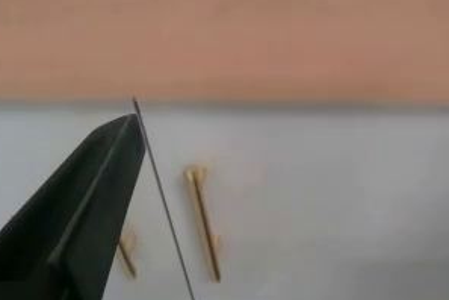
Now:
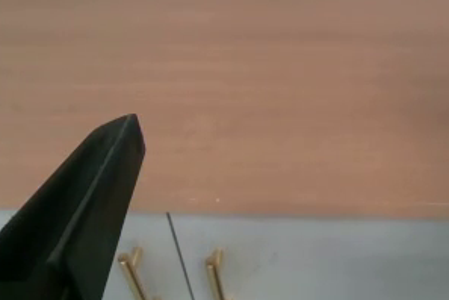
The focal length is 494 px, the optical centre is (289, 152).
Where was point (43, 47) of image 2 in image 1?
out of view
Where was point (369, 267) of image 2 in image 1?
[384, 183]
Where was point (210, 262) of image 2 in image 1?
[191, 173]
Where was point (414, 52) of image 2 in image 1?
out of view
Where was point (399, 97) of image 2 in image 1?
out of view
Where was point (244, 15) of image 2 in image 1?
out of view
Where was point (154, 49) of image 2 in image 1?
out of view
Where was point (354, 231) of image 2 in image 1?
[368, 124]
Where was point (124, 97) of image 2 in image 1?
out of view
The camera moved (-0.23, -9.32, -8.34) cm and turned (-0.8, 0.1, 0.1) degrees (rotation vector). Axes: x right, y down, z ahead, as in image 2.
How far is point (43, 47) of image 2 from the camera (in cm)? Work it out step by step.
Same point in image 1: out of view, so can't triangulate
Estimated depth ~ 57.6 cm
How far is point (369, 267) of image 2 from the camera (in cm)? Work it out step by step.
Same point in image 1: (384, 183)
Lens distortion: small
Without the rotation = (384, 183) rotated by (0.8, -0.1, -0.1) degrees = (383, 176)
Disparity in y = 176 - 267 = -91 px
Pixels from centre = 176 - 152 = 24 px
Depth = (focal length * move down - pixels from centre * move ahead) / disparity = (494 * (-9.32) - 24 * (-8.34)) / (-91) = (-4604.08 - (-200.16)) / (-91) = -4403.92 / (-91) = 48.4 cm
